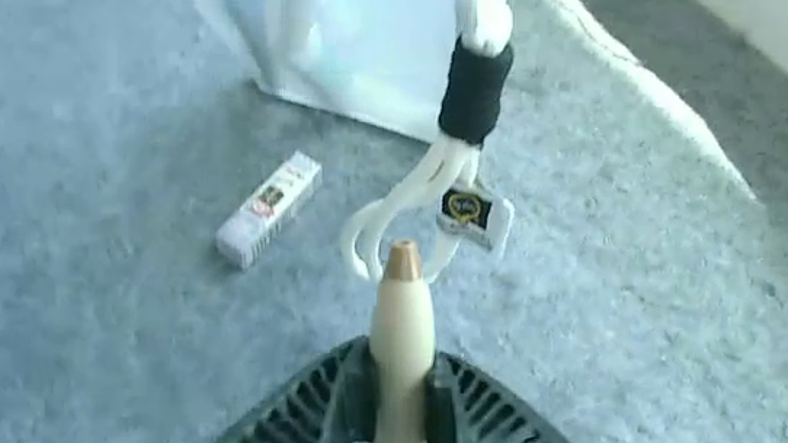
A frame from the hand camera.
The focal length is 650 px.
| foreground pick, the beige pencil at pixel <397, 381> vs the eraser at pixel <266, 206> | the beige pencil |
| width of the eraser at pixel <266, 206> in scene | 2 cm |
